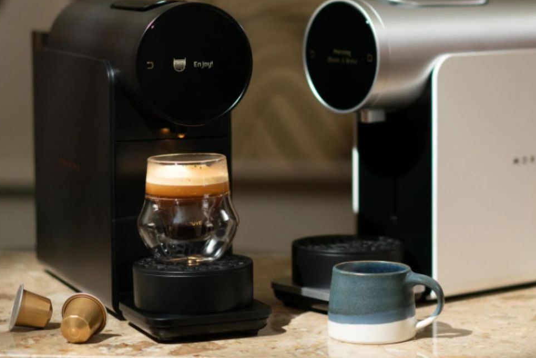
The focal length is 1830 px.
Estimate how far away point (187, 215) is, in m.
1.508
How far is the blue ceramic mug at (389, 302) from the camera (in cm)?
148.1
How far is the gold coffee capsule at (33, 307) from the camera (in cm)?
151.3
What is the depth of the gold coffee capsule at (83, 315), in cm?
148.6
